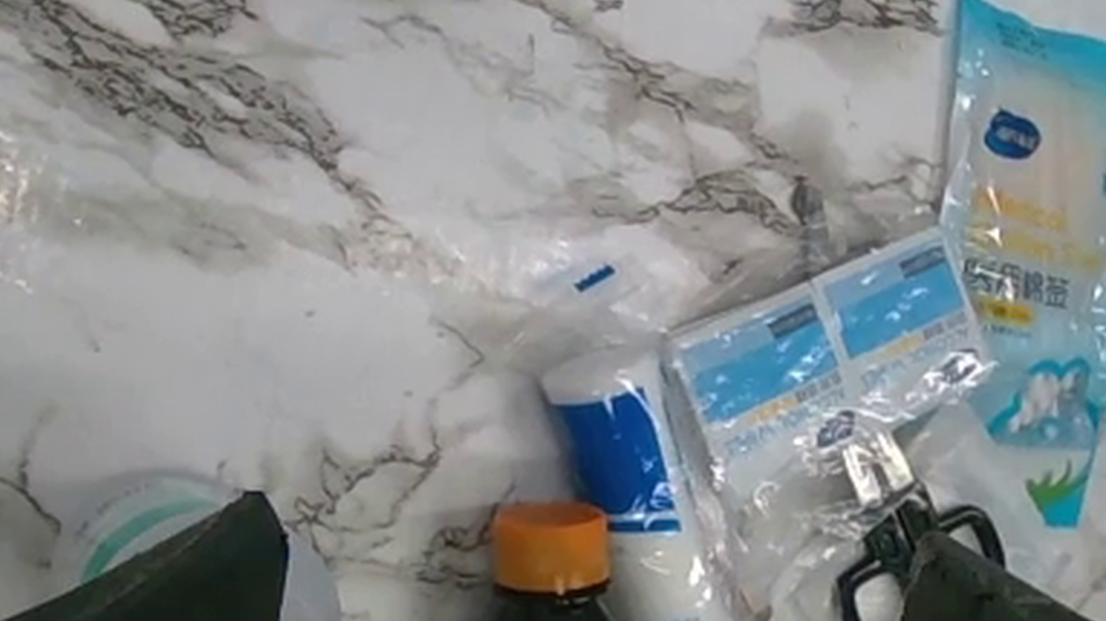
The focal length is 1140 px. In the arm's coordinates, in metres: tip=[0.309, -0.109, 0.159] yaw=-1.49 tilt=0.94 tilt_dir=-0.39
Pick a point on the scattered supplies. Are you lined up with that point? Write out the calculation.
Scattered supplies: at (593, 576)
Going straight down, the gripper lands at: (279, 456)
Gap right in the picture ≈ 0.067 m
Gap up in the picture ≈ -0.030 m
Picture right, in the arm's axes = (cos(yaw), sin(yaw)) = (cos(-1.49), sin(-1.49)) = (0.081, -0.997)
Picture up, in the arm's axes = (-sin(yaw), cos(yaw)) = (0.997, 0.081)
Move = gap right × picture right + gap up × picture up = 0.067 × (0.081, -0.997) + (-0.030) × (0.997, 0.081) = (-0.024, -0.069) m
New position = tip + move = (0.309, -0.109) + (-0.024, -0.069) = (0.285, -0.178) m
Length of the move = √((-0.024)² + (-0.069)²) = 0.073 m
Lined up (within 0.02 m)? 0.073 ≥ 0.02, so no
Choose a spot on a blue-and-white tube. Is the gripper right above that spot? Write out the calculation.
Blue-and-white tube: at (642, 463)
Going straight down, the gripper lands at: (279, 456)
Gap right in the picture ≈ 0.084 m
Gap up in the picture ≈ -0.005 m
Picture right, in the arm's axes = (cos(yaw), sin(yaw)) = (cos(-1.49), sin(-1.49)) = (0.081, -0.997)
Picture up, in the arm's axes = (-sin(yaw), cos(yaw)) = (0.997, 0.081)
Move = gap right × picture right + gap up × picture up = 0.084 × (0.081, -0.997) + (-0.005) × (0.997, 0.081) = (0.002, -0.084) m
New position = tip + move = (0.309, -0.109) + (0.002, -0.084) = (0.311, -0.193) m
Length of the move = √(0.002² + (-0.084)²) = 0.084 m
Lined up (within 0.02 m)? 0.084 ≥ 0.02, so no
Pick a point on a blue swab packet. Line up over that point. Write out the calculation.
Blue swab packet: at (1041, 238)
Going straight down, the gripper lands at: (279, 456)
Gap right in the picture ≈ 0.248 m
Gap up in the picture ≈ 0.060 m
Picture right, in the arm's axes = (cos(yaw), sin(yaw)) = (cos(-1.49), sin(-1.49)) = (0.081, -0.997)
Picture up, in the arm's axes = (-sin(yaw), cos(yaw)) = (0.997, 0.081)
Move = gap right × picture right + gap up × picture up = 0.248 × (0.081, -0.997) + 0.060 × (0.997, 0.081) = (0.080, -0.242) m
New position = tip + move = (0.309, -0.109) + (0.080, -0.242) = (0.389, -0.351) m
Length of the move = √(0.080² + (-0.242)²) = 0.255 m
Lined up already (within 0.02 m)? 0.255 ≥ 0.02, so no
